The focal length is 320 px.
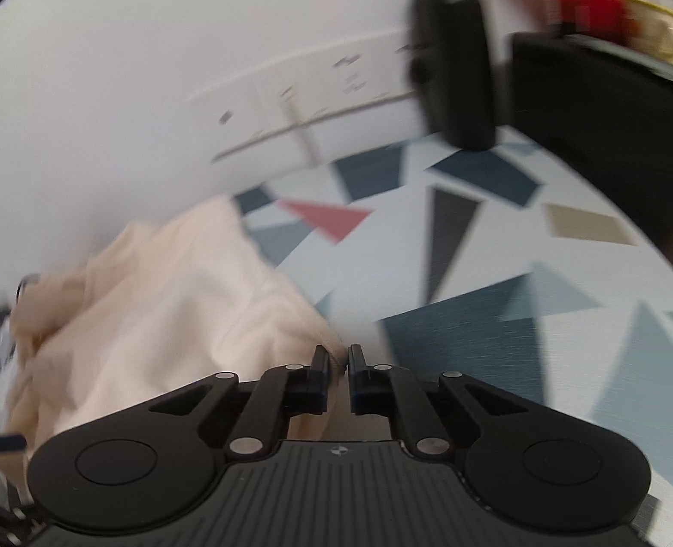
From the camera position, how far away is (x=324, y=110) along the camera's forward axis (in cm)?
38.0

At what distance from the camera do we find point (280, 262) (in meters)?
0.295

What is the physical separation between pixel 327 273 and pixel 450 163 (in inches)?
7.93

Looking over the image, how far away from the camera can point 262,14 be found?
0.937 feet

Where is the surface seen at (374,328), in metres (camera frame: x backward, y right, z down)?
(-0.218, 0.026, 0.038)

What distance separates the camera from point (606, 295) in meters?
0.172

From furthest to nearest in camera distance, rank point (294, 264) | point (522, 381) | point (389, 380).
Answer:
point (294, 264)
point (522, 381)
point (389, 380)

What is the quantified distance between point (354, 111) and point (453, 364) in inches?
13.48

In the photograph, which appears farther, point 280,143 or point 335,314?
point 280,143

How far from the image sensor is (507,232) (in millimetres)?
244

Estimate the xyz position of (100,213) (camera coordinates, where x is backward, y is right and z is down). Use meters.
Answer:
(-0.416, -0.390, -0.099)

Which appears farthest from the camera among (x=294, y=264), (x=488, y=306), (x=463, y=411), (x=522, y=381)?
(x=294, y=264)

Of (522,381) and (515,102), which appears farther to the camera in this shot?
(515,102)

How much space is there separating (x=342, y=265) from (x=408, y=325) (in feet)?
0.276

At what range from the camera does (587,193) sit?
0.247 meters

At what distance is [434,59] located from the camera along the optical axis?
29.5 cm

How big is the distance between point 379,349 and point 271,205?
24.3 cm

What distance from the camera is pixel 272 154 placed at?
411mm

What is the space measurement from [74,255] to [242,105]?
424mm

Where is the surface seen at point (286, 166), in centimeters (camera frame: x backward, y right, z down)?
(-42.5, -7.0, -14.9)

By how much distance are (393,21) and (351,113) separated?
145mm

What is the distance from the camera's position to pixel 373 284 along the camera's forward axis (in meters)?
0.246

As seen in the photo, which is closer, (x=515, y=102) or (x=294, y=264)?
(x=294, y=264)
